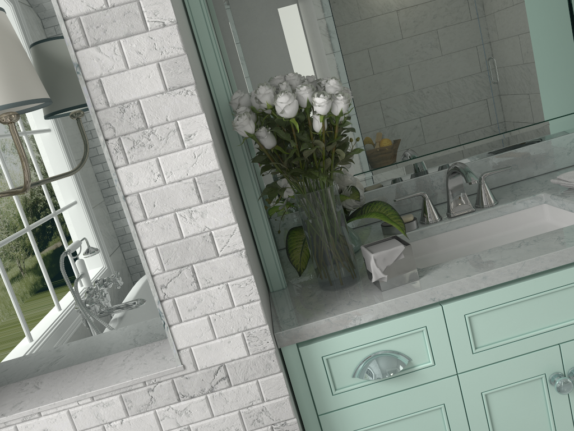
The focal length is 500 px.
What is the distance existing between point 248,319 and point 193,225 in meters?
0.27

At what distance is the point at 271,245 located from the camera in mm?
1566

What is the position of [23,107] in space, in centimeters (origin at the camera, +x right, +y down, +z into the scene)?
(-61, -20, 115)

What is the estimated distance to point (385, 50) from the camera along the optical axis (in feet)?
6.29

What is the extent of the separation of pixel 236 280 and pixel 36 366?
0.66m

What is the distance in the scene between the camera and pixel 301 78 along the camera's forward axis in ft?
4.72

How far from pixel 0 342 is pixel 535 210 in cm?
180

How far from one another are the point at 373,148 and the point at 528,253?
2.56 ft

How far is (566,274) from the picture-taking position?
1.35 meters

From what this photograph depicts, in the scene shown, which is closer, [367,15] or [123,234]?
[123,234]

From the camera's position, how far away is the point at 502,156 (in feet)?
6.60

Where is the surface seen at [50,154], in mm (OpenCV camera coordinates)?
(-616, -104, 1293)

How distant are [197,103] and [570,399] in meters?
1.32

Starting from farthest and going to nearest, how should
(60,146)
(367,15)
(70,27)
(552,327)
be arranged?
(367,15)
(552,327)
(60,146)
(70,27)

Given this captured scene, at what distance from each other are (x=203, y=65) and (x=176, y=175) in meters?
0.45

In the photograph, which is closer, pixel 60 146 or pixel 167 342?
pixel 60 146

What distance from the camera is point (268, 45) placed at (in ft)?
6.17

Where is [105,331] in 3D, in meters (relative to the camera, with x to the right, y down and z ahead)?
(-0.51, 0.38, 1.39)

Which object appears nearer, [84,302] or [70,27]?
[70,27]

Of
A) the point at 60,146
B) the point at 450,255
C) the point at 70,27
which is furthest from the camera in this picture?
the point at 450,255

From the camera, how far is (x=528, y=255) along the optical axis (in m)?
1.35

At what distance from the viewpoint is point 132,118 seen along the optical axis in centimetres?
112

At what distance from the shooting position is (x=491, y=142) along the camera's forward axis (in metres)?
2.00
